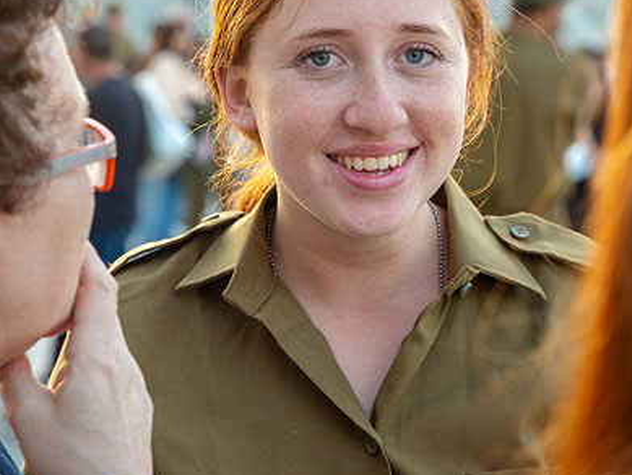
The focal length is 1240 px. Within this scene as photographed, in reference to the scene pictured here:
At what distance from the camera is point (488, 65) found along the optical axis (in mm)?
2628

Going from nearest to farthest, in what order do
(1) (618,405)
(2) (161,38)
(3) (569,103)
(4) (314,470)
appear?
(1) (618,405)
(4) (314,470)
(3) (569,103)
(2) (161,38)

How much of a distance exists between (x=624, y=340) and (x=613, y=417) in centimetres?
8

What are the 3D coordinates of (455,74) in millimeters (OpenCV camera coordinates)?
(260, -304, 2302)

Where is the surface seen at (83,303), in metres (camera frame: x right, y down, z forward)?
(-0.34, 0.10, 1.84)

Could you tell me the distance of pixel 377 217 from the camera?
2271 mm

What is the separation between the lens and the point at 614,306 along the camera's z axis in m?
1.26

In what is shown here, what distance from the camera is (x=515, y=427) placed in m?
2.23

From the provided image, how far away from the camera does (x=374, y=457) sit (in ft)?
7.14

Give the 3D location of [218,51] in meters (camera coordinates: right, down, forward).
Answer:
(-0.20, -0.37, 2.50)

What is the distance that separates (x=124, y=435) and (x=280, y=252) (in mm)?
790

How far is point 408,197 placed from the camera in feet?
7.51

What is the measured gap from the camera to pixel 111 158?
5.80ft

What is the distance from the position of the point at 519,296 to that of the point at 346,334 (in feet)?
1.11

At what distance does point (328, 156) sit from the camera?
2276mm

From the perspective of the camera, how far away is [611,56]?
1293 millimetres

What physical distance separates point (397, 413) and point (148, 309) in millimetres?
524

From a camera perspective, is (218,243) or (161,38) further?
(161,38)

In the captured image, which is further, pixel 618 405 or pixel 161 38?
pixel 161 38

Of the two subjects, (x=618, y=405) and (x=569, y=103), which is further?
(x=569, y=103)

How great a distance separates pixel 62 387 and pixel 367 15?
86 centimetres

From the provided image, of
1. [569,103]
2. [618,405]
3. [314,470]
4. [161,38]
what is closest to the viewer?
[618,405]

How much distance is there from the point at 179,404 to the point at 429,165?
630 millimetres
